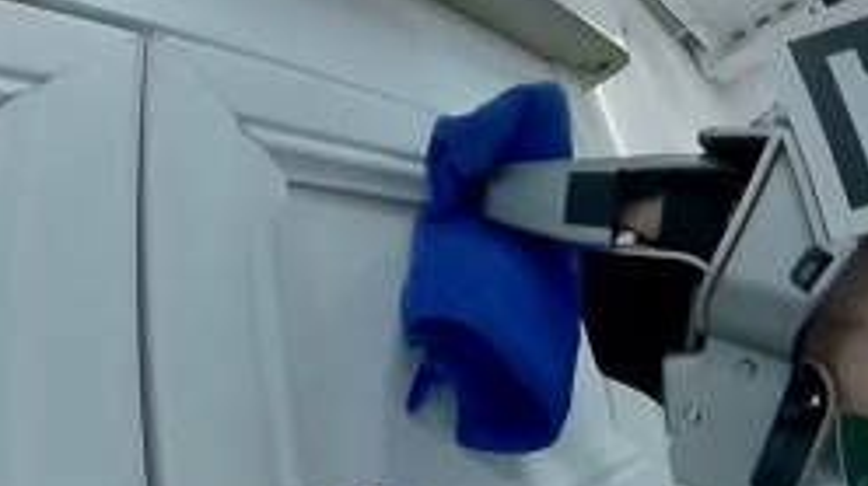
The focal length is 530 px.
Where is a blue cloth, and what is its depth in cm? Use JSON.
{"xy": [495, 298], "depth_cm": 19.1}
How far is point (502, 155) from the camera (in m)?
0.212
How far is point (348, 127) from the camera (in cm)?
21.4
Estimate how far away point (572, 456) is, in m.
0.242
